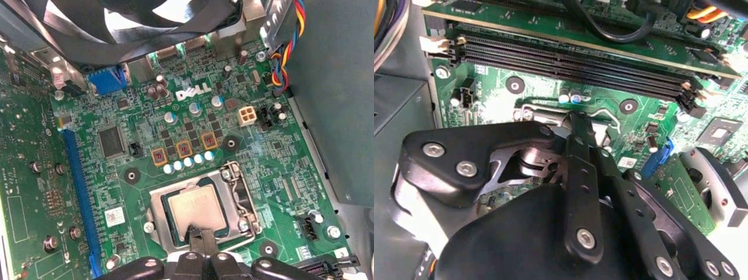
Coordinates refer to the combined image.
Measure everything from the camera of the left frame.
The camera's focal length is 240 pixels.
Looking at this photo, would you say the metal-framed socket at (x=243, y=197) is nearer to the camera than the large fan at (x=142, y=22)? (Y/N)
N

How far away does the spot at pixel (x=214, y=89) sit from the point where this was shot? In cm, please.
About 18.6 cm

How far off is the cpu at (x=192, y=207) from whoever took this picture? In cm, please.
About 16.5 cm

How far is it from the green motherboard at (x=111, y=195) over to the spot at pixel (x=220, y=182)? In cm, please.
About 7.9 cm

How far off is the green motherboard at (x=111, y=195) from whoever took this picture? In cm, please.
About 17.7 cm

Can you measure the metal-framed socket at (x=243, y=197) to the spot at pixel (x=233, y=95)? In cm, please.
About 7.5 cm

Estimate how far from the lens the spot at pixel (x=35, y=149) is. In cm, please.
About 14.0 cm

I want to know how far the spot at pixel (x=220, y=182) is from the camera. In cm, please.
About 16.8 cm

